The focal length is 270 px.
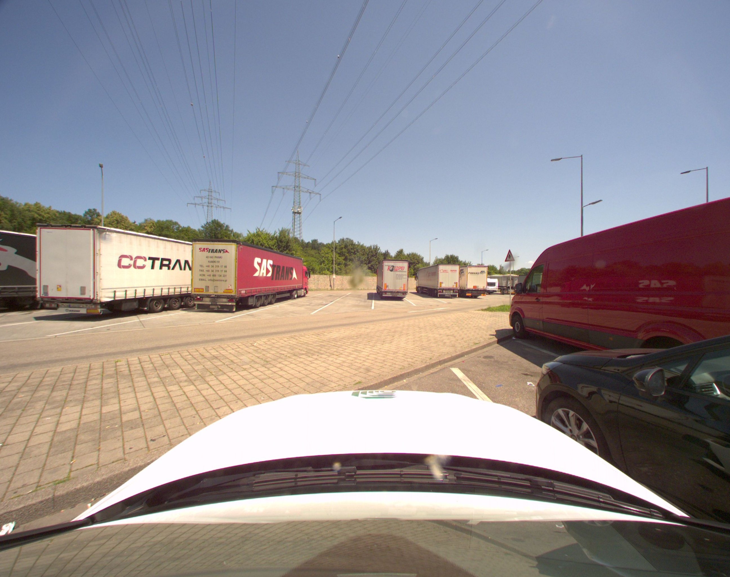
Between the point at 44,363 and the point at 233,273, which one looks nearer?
the point at 44,363

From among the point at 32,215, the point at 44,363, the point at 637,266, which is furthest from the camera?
the point at 32,215

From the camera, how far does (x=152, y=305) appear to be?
1433cm

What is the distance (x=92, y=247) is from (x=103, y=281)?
4.78ft

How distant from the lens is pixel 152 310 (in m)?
14.4

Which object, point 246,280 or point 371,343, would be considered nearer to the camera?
point 371,343

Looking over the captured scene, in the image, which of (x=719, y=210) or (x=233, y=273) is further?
(x=233, y=273)

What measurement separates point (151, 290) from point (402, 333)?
13742 mm

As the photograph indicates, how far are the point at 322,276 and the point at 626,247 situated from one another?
148ft

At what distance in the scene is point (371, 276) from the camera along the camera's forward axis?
55.9m

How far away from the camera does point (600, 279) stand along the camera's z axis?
4864 millimetres

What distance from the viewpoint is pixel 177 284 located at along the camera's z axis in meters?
16.0

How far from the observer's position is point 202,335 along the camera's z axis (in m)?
8.61

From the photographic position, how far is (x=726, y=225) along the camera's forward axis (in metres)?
3.08

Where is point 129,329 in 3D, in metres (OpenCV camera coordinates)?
(-9.05, 1.58, 10.26)

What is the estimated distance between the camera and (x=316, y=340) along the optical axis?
7.08 m

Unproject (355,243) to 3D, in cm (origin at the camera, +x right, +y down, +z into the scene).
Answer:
(-304, -899, 5777)

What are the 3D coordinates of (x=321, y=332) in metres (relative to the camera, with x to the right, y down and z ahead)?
(-1.46, 1.33, 8.17)

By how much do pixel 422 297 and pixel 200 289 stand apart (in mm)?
24226

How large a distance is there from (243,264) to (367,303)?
35.1 feet

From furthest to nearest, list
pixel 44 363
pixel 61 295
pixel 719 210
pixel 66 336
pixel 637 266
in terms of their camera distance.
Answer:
pixel 61 295
pixel 66 336
pixel 44 363
pixel 637 266
pixel 719 210

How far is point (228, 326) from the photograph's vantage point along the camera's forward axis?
427 inches

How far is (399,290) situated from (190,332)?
64.7ft
